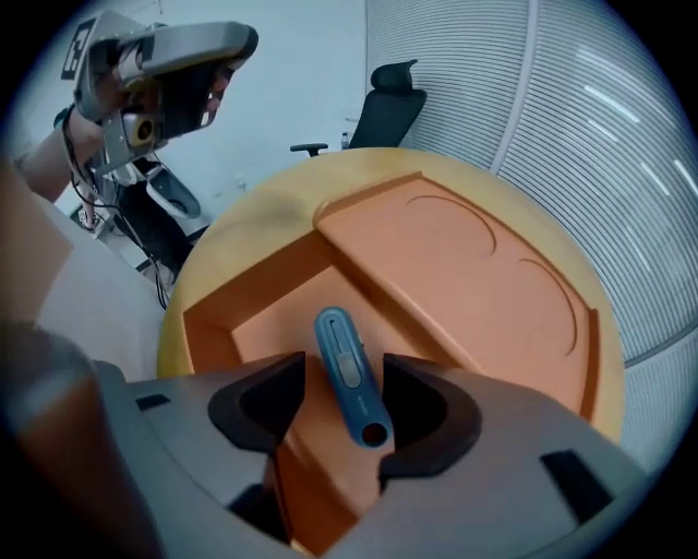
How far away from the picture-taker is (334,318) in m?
0.106

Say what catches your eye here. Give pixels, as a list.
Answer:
- utility knife (339, 355)

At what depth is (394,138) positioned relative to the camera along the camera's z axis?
2.076 feet

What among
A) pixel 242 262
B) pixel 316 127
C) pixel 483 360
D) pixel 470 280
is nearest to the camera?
pixel 483 360

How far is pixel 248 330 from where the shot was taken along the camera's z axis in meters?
0.144

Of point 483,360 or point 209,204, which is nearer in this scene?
point 483,360

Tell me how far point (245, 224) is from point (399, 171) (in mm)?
361

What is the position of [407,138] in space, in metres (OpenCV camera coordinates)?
(0.379, -0.896, 0.851)

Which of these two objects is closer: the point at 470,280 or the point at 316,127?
the point at 470,280

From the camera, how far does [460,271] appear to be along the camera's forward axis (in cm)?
10.2

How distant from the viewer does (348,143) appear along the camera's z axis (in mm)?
1193

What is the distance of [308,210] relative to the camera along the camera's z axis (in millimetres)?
251

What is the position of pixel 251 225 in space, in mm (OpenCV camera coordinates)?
(-153, -79, 230)

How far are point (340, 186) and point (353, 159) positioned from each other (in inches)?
6.76

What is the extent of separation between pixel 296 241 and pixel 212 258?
0.161 metres

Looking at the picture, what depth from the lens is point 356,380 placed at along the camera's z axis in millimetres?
88

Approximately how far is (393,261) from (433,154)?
647 mm

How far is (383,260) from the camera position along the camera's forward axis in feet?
0.351
